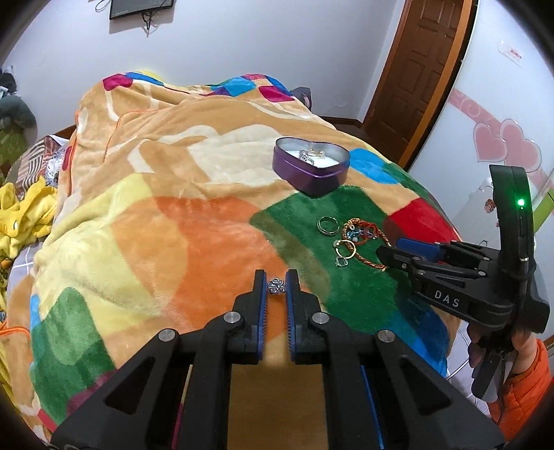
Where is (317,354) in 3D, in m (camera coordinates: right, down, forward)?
(0.015, 0.048, 0.066)

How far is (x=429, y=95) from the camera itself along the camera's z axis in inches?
46.91

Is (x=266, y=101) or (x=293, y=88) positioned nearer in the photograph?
(x=266, y=101)

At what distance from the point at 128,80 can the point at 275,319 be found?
683mm

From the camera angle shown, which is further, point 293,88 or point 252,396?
point 293,88

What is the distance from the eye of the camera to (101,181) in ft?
0.68

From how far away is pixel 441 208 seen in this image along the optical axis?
30.2cm

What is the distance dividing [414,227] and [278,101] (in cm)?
63.8

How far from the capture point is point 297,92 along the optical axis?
4.426ft

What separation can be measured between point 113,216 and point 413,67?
219.9 cm

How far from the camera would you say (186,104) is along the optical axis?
1.047ft

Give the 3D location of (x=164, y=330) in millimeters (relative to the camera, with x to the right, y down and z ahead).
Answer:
(-43, 41, 66)

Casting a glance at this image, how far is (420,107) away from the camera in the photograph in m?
1.32

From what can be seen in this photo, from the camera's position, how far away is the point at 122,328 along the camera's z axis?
102 millimetres

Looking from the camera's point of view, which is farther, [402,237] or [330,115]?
[330,115]

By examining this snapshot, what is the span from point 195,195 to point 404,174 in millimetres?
357

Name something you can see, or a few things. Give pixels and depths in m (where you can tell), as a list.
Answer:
- small square pendant (341, 261): 0.179 m
- small silver ring (276, 286)
- purple heart-shaped tin (311, 169): 0.218 m
- colourful patchwork blanket (145, 194): 0.161 m
- braided red-and-gold bracelet (364, 239)
- plain silver band (328, 225)

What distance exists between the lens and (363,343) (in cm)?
6.7
